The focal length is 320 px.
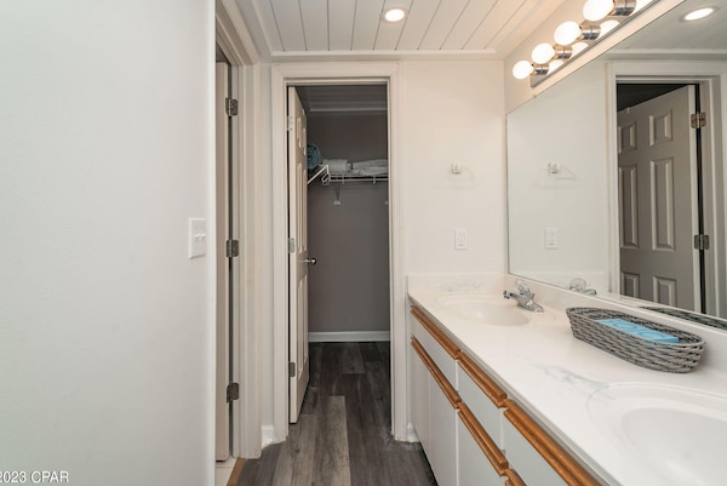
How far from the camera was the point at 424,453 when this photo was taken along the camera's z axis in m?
1.73

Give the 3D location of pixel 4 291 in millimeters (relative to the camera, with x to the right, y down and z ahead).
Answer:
(-482, 65, 441)

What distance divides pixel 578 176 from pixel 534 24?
2.61ft

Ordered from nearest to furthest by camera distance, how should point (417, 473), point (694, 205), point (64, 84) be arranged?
point (64, 84) → point (694, 205) → point (417, 473)

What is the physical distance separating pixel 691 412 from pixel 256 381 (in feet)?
5.78

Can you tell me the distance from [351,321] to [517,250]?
2182 mm

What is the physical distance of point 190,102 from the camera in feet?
3.09

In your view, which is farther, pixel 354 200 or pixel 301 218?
pixel 354 200

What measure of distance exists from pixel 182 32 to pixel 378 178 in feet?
8.53

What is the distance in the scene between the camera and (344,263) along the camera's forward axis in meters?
3.56

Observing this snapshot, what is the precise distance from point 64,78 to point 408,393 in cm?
193

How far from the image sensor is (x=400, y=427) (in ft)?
6.12

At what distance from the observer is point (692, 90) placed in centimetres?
92

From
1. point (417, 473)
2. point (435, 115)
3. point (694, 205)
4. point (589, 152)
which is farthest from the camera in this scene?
point (435, 115)

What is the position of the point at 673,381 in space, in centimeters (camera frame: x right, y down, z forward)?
(76, 34, 77)

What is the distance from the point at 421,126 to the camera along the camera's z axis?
6.17 ft

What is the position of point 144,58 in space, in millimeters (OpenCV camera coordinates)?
(-489, -413, 728)

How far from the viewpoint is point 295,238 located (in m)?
1.97

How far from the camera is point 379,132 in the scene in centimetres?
347

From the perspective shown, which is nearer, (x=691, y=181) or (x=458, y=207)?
(x=691, y=181)

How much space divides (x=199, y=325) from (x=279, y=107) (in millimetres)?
1353

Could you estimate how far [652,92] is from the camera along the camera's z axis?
41.0 inches
